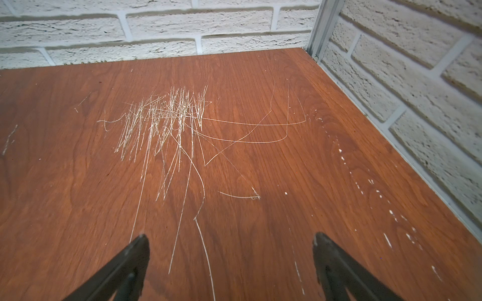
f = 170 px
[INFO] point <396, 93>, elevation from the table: 2.2 cm
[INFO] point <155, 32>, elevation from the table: 3.6 cm
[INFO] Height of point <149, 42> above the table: 2.0 cm
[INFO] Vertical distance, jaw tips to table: 6.5 cm
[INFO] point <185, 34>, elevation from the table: 2.9 cm
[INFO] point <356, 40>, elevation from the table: 4.4 cm
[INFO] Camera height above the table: 17.1 cm
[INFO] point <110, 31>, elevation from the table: 4.4 cm
